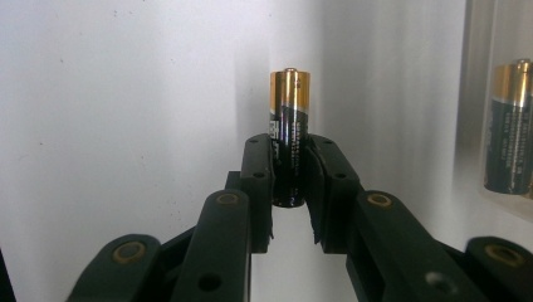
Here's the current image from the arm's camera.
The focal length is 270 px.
The battery located at column 289, row 81 measures 0.01 metres across.
From one end to the other, the battery located at column 289, row 81 is roughly 0.04 metres.
From the viewpoint of this photo, the battery located at column 289, row 81 is 0.08 metres away.
